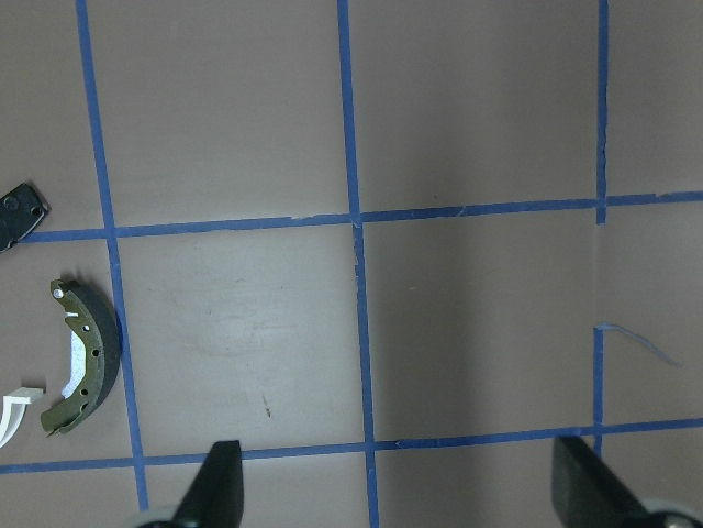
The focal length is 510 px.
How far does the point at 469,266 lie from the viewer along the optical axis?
504mm

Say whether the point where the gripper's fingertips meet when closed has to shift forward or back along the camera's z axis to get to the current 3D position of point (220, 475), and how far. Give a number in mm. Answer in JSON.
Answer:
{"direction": "back", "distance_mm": 36}

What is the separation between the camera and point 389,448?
1.735 feet

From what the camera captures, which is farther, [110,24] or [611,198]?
[611,198]

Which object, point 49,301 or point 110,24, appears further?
point 49,301

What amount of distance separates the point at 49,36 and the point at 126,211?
17.0cm

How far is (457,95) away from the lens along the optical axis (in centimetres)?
48.0

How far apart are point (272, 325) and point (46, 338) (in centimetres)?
22.4

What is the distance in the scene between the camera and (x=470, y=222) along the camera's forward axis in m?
0.50

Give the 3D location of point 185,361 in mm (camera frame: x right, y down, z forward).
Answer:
(-170, 95, 511)

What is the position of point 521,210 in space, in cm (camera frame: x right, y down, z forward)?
(16.3, -5.4, 49.7)

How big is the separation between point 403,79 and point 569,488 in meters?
0.41

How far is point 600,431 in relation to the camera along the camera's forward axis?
533 millimetres

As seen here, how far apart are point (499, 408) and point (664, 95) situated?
346 millimetres

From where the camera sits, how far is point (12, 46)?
0.46 meters

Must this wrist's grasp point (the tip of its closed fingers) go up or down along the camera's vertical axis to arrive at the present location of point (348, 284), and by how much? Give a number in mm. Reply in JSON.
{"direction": "up", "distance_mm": 39}

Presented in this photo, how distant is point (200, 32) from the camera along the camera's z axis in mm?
466

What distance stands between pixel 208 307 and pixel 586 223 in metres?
0.38

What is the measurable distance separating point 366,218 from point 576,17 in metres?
0.27

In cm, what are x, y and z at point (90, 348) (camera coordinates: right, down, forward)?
(-25.2, 7.8, 48.6)

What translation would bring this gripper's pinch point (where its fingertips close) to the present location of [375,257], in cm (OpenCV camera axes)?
(0.8, -6.5, 34.0)

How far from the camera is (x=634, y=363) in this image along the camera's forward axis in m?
0.52

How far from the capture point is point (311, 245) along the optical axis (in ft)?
1.63

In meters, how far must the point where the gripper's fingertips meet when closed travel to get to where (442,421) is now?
0.39
